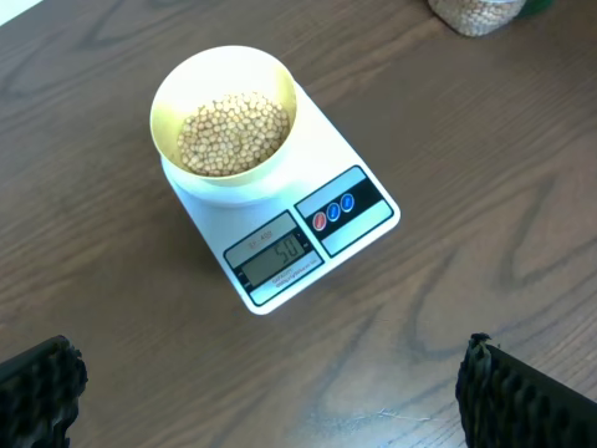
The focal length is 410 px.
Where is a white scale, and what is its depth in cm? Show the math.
Position in the image: (284, 238)
Endpoints: (206, 243), (350, 147)
Span in the image = sqrt((350 - 206)**2 + (243 - 147)**2) = 173 px
True span ~ 15.0 cm
Depth = focal length * true span / span in the image = 410 * 15.0 / 173 = 35.5 cm
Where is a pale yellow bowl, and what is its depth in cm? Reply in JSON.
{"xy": [225, 70], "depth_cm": 34.3}
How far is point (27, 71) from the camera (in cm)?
46.1
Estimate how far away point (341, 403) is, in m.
0.31
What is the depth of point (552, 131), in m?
0.36
